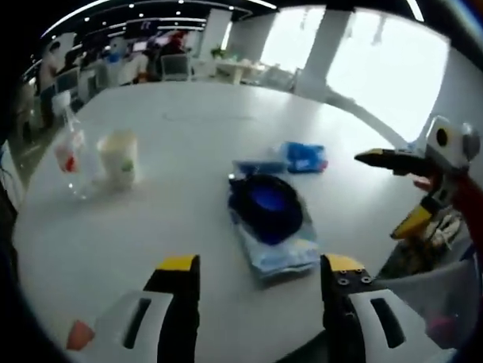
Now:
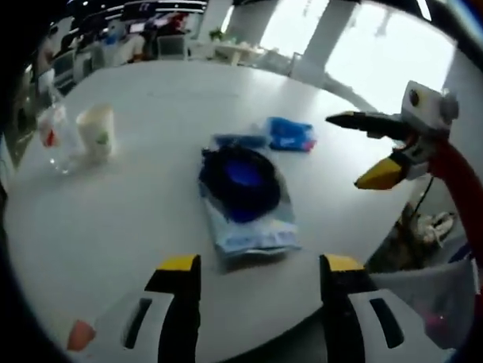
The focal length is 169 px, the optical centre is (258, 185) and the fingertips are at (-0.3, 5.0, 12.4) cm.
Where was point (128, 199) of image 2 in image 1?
[159, 227]
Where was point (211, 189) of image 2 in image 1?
[242, 216]
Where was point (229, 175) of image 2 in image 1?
[257, 201]
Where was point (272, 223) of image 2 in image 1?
[297, 242]
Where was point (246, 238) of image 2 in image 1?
[279, 258]
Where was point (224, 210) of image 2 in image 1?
[255, 235]
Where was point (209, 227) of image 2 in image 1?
[244, 251]
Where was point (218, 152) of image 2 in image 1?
[246, 181]
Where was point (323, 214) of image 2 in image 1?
[340, 230]
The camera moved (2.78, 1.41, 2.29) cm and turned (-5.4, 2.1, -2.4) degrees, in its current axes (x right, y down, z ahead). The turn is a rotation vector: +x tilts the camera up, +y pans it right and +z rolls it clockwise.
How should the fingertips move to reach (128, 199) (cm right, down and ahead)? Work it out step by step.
In image 1: (159, 227)
Lens distortion: too large to triangulate
Estimated depth: about 17.0 cm
Right of the camera: about -17.0 cm
Down from the camera: about 1.8 cm
From the fingertips = (right, down, depth) - fingertips = (-17.0, 1.8, 17.0) - (-0.3, 5.0, 12.4) = (-16.7, -3.2, 4.6) cm
Would closing now pinch that exact spot? no
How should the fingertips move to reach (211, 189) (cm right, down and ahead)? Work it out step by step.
In image 1: (242, 216)
Lens distortion: small
Without the rotation = (242, 216) rotated by (5.4, -2.1, 2.4) degrees = (235, 199)
Shift in x = 235 - 211 = 24 px
Pixels from centre = 235 - 258 = -23 px
Depth = (focal length * move right - pixels from centre * move ahead) / shift = (169 * 2.78 - (-23) * 2.29) / 24 = (469.82 - (-52.67)) / 24 = 522.49 / 24 = 21.8 cm
Right of the camera: about -6.3 cm
Down from the camera: about 0.5 cm
From the fingertips = (right, down, depth) - fingertips = (-6.3, 0.5, 21.8) - (-0.3, 5.0, 12.4) = (-6.0, -4.5, 9.4) cm
Would closing now pinch that exact spot? no
